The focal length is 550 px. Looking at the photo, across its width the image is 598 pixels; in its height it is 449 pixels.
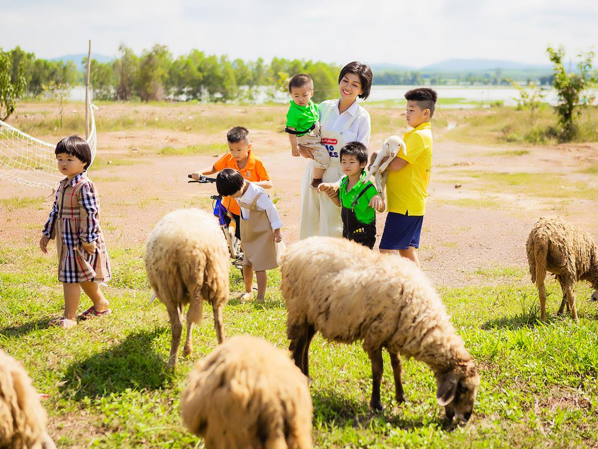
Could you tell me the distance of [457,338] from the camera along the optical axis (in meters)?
3.94

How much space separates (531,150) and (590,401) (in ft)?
66.2

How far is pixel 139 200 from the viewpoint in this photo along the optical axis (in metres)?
11.9

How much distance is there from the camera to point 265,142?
24002 mm

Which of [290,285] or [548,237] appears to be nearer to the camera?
[290,285]

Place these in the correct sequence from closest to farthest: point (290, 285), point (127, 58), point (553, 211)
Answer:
1. point (290, 285)
2. point (553, 211)
3. point (127, 58)

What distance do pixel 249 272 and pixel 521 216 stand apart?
7.19 metres

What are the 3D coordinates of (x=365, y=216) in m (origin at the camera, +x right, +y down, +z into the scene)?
(0.66, -0.08, 5.46)

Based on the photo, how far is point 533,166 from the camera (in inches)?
738

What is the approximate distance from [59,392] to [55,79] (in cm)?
5863

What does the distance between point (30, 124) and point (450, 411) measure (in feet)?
80.5

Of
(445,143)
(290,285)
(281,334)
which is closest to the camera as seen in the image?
(290,285)

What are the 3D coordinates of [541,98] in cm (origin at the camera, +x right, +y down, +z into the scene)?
(1298, -675, 2912)

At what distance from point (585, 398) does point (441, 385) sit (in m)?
1.39

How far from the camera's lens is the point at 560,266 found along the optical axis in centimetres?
613

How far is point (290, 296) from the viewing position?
4.28 metres

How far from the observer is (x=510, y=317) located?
607 cm

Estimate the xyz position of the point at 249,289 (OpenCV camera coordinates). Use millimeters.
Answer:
(-594, 772, 6544)

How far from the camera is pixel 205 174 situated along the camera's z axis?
6.69 m

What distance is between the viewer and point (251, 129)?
95.2 feet

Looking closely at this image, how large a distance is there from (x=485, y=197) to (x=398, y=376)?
10.1 m

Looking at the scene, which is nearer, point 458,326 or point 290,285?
point 290,285
